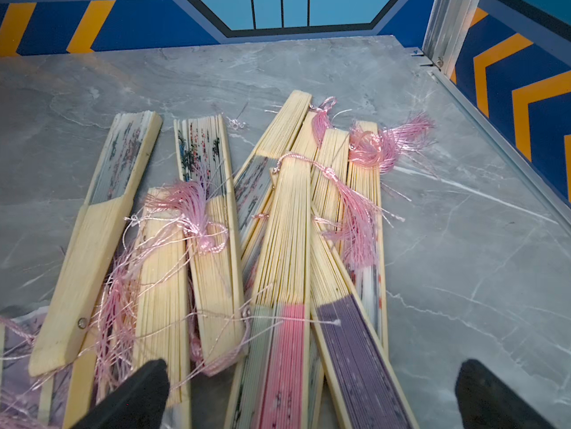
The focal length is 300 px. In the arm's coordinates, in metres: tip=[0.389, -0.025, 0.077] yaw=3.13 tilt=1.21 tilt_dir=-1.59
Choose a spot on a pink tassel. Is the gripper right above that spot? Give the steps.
Pink tassel: at (378, 150)
Going straight down, the gripper lands at: (312, 406)
Gap right in the picture ≈ 0.053 m
Gap up in the picture ≈ 0.173 m
Picture right, in the arm's axes = (cos(yaw), sin(yaw)) = (cos(3.13), sin(3.13)) = (-1.000, 0.012)
Picture up, in the arm's axes = (-sin(yaw), cos(yaw)) = (-0.012, -1.000)
Move = gap right · picture right + gap up · picture up = 0.053 · (-1.000, 0.012) + 0.173 · (-0.012, -1.000) = (-0.055, -0.172) m
New position = tip + move = (0.389, -0.025) + (-0.055, -0.172) = (0.334, -0.197) m
Distance to move = √((-0.055)² + (-0.172)²) = 0.181 m
Lined up (within 0.02 m)? 0.181 ≥ 0.02, so no
